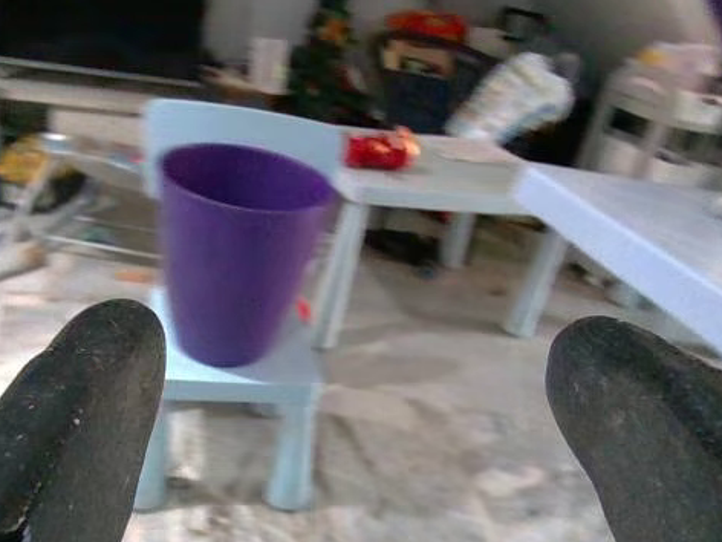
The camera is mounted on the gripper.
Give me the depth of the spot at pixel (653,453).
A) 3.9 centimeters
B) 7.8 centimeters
B
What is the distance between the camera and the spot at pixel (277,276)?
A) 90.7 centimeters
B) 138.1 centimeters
A
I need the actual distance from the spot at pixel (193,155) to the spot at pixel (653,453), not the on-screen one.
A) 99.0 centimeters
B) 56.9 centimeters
A
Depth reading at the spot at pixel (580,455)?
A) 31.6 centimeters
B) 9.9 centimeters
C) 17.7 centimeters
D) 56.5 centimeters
B
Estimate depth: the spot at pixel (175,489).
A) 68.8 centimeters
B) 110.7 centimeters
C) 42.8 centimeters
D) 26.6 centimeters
B
